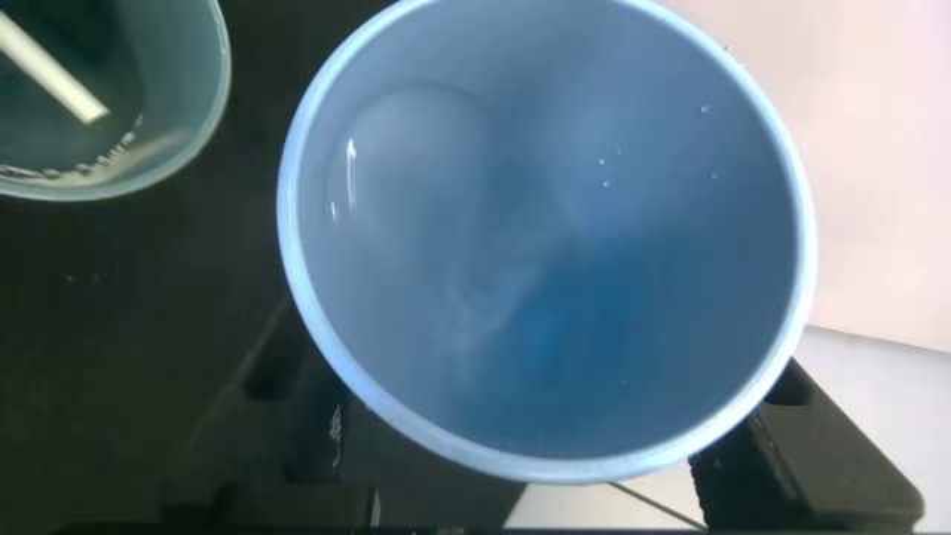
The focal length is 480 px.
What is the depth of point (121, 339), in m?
0.203
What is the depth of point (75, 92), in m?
0.172
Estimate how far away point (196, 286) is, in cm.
22.1
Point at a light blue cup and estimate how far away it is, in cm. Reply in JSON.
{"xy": [550, 237], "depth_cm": 13.1}
